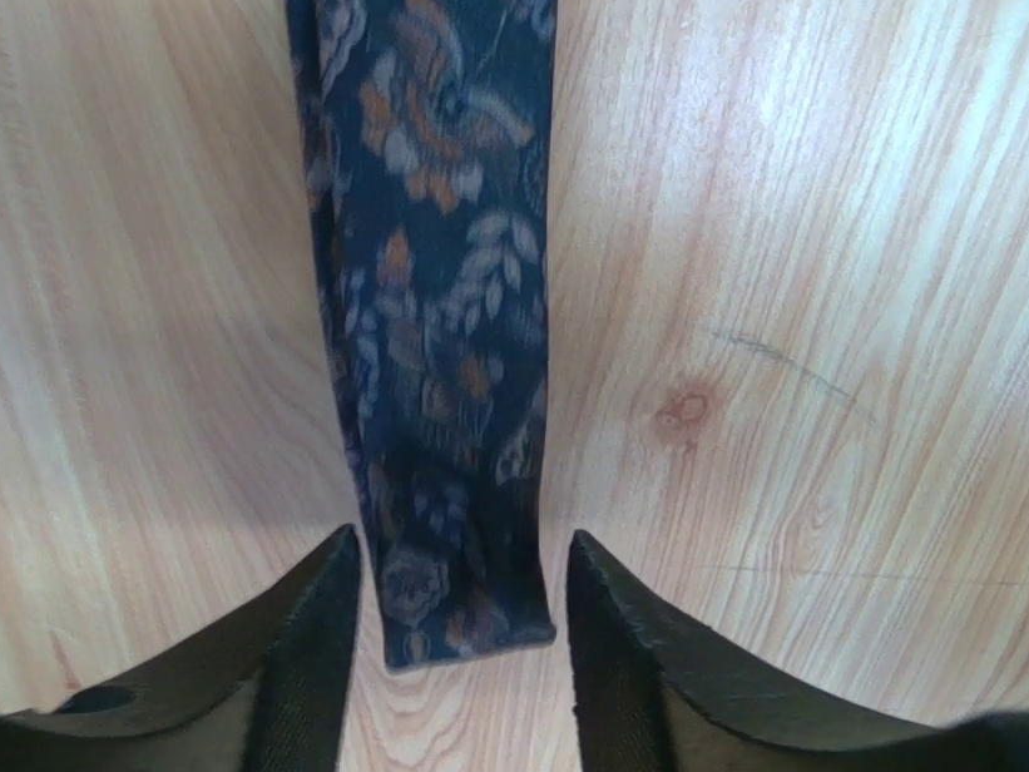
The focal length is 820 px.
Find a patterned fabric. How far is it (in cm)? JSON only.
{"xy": [420, 60], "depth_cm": 10.9}
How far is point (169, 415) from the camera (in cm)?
15.5
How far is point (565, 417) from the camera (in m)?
0.158
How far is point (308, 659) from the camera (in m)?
0.102
